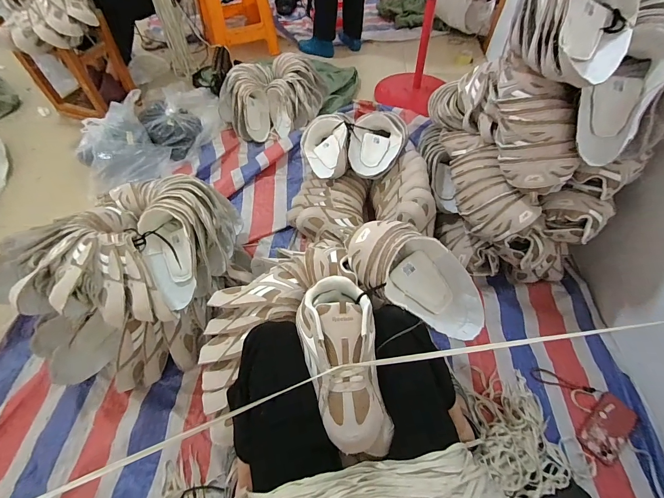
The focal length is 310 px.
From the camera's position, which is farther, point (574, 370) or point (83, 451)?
point (574, 370)

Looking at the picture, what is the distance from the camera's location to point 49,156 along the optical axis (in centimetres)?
126.9

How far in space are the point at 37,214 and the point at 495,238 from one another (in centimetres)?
148.7

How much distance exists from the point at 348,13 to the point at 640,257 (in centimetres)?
168.5

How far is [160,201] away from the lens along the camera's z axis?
0.761 metres

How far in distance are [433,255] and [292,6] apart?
7.191ft

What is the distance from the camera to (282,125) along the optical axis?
1.353m

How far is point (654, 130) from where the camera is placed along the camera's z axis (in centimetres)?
60.4

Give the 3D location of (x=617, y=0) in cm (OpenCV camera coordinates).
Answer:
(54.3, -47.3, 59.9)

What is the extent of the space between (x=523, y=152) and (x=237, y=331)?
0.723 m

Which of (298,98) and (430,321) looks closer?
(430,321)

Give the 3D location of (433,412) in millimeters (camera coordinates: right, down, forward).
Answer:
(159, 257, 494)

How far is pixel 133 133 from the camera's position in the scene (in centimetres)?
116.6

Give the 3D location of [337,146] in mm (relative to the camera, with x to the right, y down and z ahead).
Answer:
(19, -340, 1040)

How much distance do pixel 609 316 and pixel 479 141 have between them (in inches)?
23.49

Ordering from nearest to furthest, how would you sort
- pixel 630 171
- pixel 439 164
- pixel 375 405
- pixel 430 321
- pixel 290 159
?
1. pixel 375 405
2. pixel 430 321
3. pixel 630 171
4. pixel 439 164
5. pixel 290 159

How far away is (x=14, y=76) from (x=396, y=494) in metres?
2.361

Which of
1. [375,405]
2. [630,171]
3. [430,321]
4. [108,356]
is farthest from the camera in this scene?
[108,356]

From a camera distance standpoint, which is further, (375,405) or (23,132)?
(23,132)

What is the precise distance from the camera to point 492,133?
83.5 cm

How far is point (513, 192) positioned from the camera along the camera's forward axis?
747mm

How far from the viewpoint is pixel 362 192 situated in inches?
41.37

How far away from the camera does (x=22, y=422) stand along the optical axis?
2.399 feet
